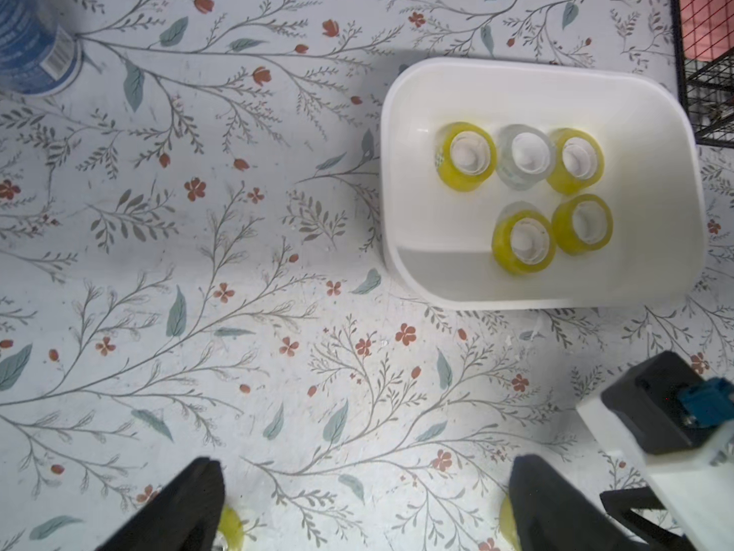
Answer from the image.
What's the lateral misalignment of the storage box located at (638,271) relative to the jaws?
(a) right: 0.232 meters
(b) left: 0.232 meters
=> a
How far past the fingertips, in the pointing direction, is the storage box located at (638,271)?
(a) 0.441 meters
(b) 0.195 meters
(c) 0.294 meters
=> b
